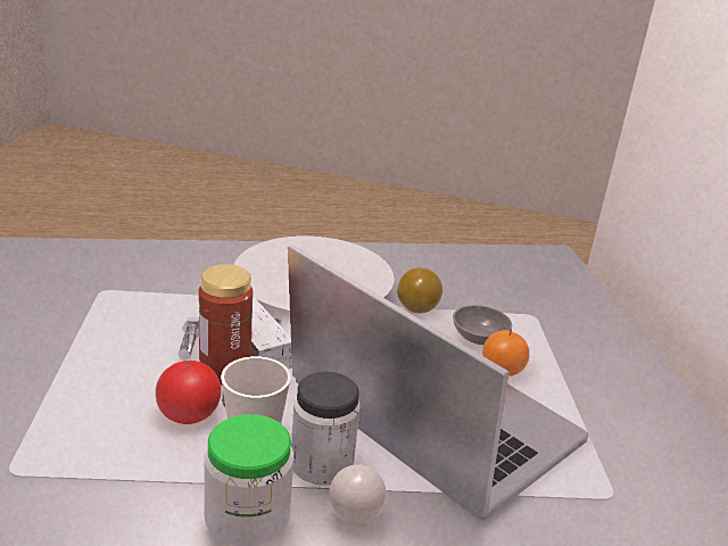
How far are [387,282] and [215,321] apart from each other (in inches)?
13.66

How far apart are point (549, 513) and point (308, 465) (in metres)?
0.257

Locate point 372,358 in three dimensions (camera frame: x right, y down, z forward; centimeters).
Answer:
(0.9, 9.1, 83.3)

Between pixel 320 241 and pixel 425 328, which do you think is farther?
pixel 320 241

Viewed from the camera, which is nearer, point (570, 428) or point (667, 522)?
point (667, 522)

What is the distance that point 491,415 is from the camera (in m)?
0.725

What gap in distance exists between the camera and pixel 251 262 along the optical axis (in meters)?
1.212

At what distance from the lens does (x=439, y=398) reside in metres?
0.773

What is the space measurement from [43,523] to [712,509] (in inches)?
27.16

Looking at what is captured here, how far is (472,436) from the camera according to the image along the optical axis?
75.7cm

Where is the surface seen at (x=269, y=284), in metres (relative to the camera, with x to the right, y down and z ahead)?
(-0.142, 0.018, 1.177)

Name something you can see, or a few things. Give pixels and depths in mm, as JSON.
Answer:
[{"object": "bolt", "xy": [189, 337], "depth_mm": 1009}, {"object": "laptop", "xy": [424, 391], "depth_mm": 787}, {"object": "jar", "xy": [248, 480], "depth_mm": 705}]

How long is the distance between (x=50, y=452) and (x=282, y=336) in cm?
30.0

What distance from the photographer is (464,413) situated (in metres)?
0.753

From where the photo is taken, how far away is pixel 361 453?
0.874 m

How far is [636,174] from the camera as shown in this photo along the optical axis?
50.55 inches

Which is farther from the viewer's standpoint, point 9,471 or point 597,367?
point 597,367

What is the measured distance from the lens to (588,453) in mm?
909
